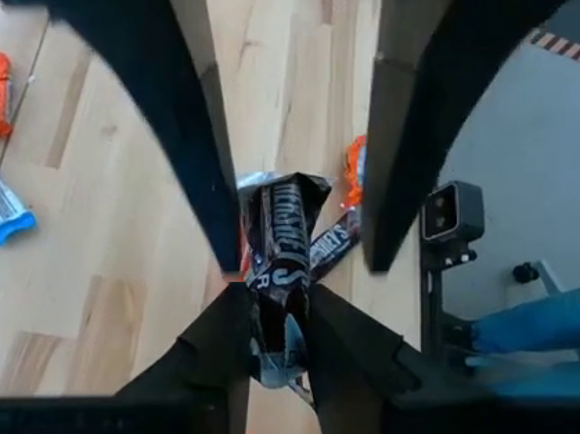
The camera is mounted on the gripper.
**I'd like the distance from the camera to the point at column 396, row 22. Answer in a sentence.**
The distance between the lens and the point at column 396, row 22 is 103mm.

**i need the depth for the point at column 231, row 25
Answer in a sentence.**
By my estimate, the point at column 231, row 25 is 437mm from the camera.

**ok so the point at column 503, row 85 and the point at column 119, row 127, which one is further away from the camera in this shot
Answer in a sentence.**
Of the two, the point at column 503, row 85 and the point at column 119, row 127, the farther is the point at column 503, row 85.

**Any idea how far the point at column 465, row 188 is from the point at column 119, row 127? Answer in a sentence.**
The distance separating the point at column 465, row 188 and the point at column 119, row 127 is roughly 293mm.

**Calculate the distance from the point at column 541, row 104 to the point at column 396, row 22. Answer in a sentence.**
The distance from the point at column 541, row 104 to the point at column 396, row 22 is 1927mm.

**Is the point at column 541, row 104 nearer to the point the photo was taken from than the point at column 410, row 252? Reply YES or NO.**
NO.

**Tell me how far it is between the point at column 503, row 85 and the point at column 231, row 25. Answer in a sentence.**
The actual distance between the point at column 503, row 85 and the point at column 231, row 25 is close to 1569mm.

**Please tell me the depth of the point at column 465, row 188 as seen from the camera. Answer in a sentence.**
The camera sees the point at column 465, row 188 at a depth of 387mm.

